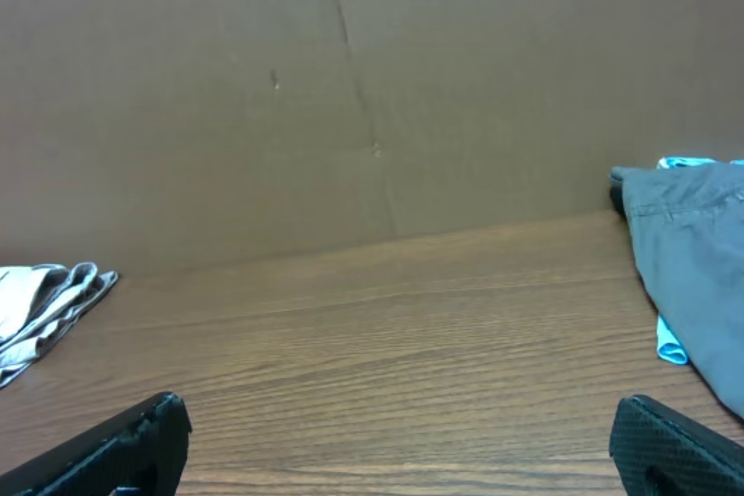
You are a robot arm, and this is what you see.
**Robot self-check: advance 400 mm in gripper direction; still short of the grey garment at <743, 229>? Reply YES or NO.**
NO

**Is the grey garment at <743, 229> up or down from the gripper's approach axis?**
down

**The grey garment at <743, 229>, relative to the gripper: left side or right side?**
right

